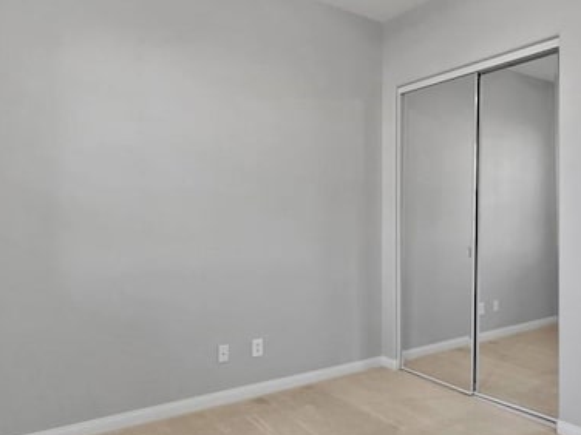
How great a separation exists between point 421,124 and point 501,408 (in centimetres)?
221

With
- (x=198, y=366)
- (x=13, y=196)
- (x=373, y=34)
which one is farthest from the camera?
(x=373, y=34)

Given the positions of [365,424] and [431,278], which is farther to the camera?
[431,278]

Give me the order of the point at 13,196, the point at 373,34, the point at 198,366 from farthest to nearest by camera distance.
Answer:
the point at 373,34
the point at 198,366
the point at 13,196

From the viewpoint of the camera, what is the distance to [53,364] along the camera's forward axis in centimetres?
297

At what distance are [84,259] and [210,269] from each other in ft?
2.47

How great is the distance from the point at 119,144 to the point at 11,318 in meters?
1.10

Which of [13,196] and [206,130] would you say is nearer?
[13,196]

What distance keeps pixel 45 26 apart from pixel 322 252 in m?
2.27

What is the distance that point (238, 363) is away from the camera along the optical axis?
3518mm

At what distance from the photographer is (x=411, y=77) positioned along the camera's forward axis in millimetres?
3858

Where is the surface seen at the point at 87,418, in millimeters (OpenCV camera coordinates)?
(-1132, 1149, 3064)

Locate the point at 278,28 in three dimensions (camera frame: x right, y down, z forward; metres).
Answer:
(-0.07, -1.40, 3.65)

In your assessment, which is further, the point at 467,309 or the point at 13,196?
the point at 467,309

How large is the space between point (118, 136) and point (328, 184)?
154cm

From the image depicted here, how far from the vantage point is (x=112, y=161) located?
3.11m

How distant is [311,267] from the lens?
382 cm

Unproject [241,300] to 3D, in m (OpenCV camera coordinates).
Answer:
(-0.32, 0.57, 3.54)

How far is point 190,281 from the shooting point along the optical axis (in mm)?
3349

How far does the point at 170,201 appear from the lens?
3.28 m

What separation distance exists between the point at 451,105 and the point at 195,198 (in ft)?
6.62

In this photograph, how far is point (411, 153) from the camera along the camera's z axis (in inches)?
157

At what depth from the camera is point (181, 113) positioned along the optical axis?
10.9 feet
